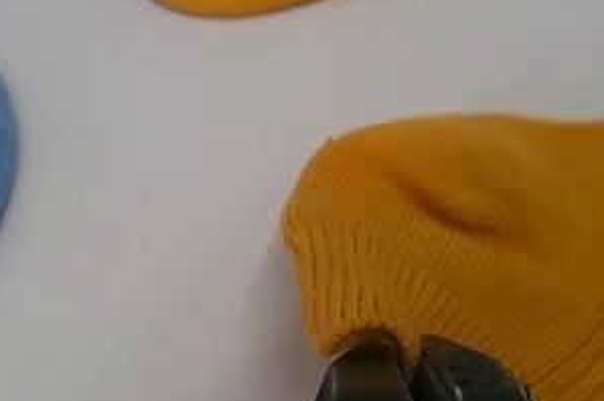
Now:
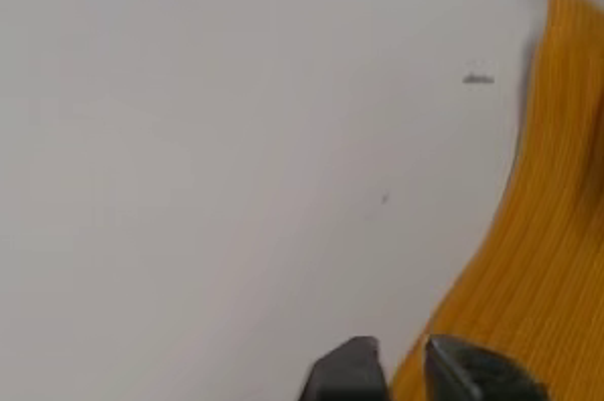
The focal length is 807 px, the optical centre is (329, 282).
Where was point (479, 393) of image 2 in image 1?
on the gripper
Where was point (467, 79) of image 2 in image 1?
out of view
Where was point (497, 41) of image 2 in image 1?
out of view
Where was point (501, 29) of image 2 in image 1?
out of view
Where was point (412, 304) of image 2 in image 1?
out of view
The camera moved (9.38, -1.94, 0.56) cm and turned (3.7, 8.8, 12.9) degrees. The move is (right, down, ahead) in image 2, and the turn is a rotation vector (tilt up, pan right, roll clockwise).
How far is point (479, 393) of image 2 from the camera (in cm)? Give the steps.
In image 1: it moves with the camera, so can't triangulate
Depth ≈ 7.7 cm
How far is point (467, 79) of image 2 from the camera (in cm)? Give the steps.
In image 1: out of view, so can't triangulate
Depth ≈ 18.5 cm
